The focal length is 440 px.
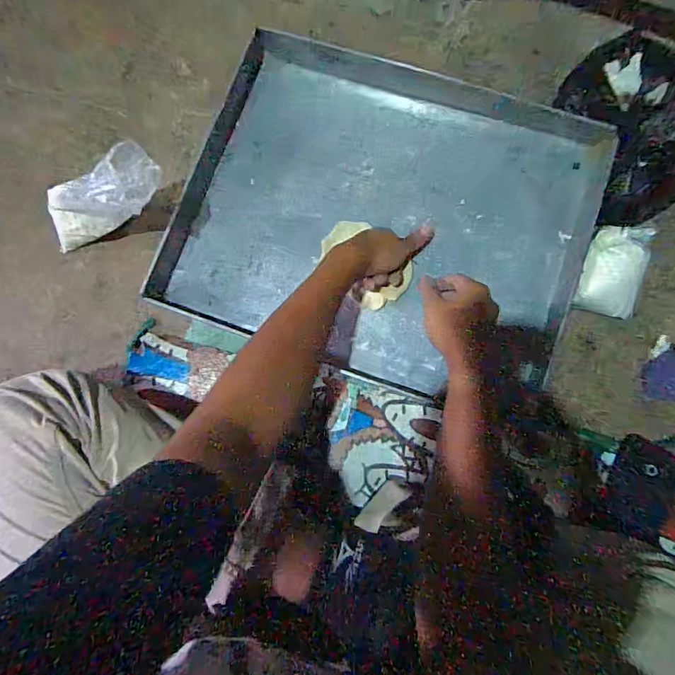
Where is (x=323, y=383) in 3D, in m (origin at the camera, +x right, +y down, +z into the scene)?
(-0.018, 0.060, 0.568)

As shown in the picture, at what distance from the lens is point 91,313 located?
2.001 ft

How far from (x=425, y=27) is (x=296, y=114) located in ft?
0.778

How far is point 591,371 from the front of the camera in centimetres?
55.1

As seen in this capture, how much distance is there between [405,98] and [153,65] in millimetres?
380

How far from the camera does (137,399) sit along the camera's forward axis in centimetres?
55.2

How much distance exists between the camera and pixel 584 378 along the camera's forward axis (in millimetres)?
551

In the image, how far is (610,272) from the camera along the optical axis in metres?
0.531

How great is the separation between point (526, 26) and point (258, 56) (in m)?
0.376

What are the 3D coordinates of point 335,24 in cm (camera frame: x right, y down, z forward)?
(-0.3, -46.7, 65.1)

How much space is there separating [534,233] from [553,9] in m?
0.309

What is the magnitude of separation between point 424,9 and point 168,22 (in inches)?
15.07

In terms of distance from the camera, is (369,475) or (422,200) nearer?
(369,475)

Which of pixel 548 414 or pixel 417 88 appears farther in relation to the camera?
pixel 417 88

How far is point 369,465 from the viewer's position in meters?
0.554

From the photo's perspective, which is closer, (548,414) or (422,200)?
(548,414)

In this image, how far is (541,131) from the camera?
0.594 meters

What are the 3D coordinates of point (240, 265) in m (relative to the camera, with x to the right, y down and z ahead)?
(-0.134, -0.099, 0.603)

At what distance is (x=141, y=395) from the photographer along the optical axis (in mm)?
561

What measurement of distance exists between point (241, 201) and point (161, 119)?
0.626 feet

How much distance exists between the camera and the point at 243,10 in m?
0.654
